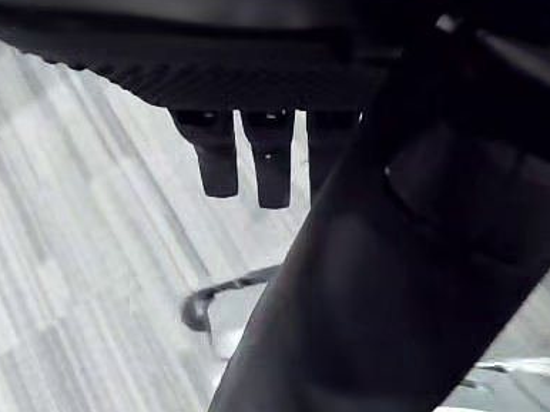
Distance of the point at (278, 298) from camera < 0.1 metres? yes
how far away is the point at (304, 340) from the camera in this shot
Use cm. 6.8 centimetres
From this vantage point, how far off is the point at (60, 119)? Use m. 0.877 metres
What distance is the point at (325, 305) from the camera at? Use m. 0.064 metres
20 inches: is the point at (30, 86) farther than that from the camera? yes
